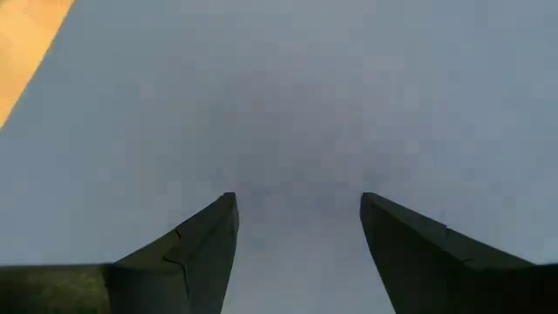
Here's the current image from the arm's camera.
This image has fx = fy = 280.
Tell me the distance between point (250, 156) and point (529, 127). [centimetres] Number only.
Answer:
11.6
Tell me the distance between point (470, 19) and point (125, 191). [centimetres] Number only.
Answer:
16.0
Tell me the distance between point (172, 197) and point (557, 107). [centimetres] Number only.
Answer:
16.3
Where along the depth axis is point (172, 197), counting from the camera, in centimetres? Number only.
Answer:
11.8
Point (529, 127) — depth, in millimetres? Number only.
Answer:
115
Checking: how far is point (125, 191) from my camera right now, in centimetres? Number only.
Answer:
11.8
